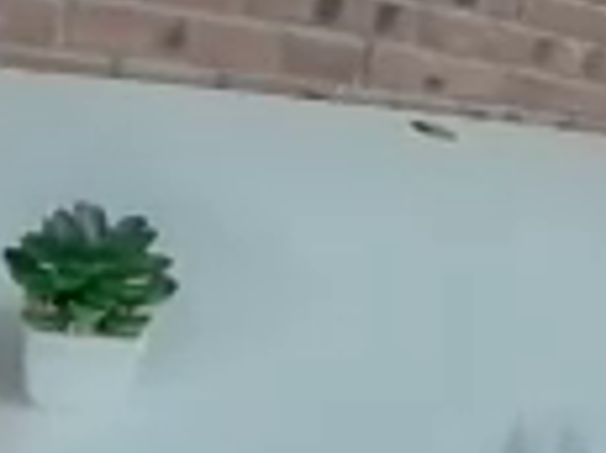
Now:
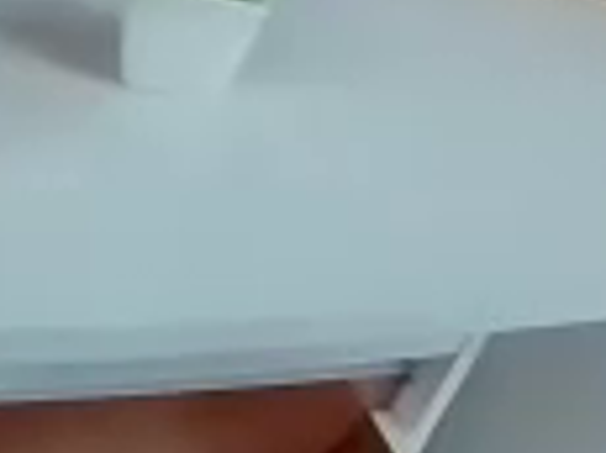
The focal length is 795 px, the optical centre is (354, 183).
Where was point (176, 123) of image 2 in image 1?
[92, 437]
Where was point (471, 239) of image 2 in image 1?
out of view
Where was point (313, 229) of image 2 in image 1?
out of view
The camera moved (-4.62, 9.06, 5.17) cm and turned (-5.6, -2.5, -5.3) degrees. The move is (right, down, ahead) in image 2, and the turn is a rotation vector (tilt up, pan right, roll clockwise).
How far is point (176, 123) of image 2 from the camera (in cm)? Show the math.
Match in image 1: (92, 437)
Lens distortion: too large to triangulate
Depth by eye ≈ 28.4 cm
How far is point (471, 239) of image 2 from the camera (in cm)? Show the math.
Match in image 1: out of view, so can't triangulate
Depth by eye ≈ 29.4 cm
